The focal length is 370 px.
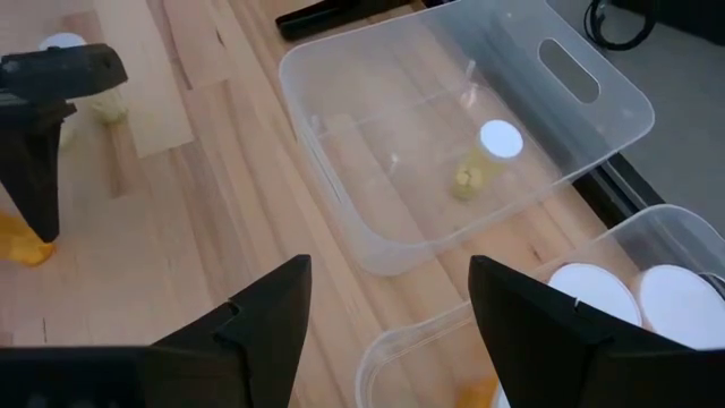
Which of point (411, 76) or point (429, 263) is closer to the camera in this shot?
point (429, 263)

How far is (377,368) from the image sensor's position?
216 millimetres

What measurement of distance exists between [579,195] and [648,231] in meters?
0.082

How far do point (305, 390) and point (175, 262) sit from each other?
11.4cm

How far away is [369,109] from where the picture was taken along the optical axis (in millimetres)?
304

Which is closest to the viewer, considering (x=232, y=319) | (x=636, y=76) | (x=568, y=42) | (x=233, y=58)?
(x=232, y=319)

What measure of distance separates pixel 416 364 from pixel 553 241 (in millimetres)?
133

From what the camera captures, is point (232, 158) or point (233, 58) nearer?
point (232, 158)

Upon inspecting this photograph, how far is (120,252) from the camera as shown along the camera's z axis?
234 mm

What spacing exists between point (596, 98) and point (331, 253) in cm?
20.5

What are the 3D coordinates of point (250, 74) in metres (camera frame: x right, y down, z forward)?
(-0.094, -0.112, 0.311)

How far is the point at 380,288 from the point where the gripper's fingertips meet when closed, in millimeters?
134

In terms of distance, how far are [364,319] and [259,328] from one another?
0.562 ft

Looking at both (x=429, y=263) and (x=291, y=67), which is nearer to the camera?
(x=291, y=67)

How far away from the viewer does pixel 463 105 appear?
0.314 meters

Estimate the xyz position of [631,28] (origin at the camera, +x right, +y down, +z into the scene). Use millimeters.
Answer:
(1222, -801, 1642)

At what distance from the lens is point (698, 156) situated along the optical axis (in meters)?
1.365

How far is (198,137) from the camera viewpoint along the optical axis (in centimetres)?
27.8

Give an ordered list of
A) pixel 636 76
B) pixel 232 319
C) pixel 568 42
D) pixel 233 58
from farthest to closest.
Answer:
pixel 636 76 → pixel 233 58 → pixel 568 42 → pixel 232 319

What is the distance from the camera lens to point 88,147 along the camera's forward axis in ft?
0.874

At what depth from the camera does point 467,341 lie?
228mm

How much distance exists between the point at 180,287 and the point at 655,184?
158.5cm

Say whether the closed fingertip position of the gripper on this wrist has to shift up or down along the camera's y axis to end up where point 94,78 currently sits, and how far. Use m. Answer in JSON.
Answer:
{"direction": "up", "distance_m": 0.077}

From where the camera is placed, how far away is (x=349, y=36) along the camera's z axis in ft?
0.746

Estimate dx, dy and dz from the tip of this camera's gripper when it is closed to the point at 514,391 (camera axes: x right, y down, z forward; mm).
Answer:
(24, 23, -27)

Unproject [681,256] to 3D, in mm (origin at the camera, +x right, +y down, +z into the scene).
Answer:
(178, 28, 202)

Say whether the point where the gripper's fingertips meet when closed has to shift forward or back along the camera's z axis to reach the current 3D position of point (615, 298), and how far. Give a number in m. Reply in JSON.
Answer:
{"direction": "forward", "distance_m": 0.063}
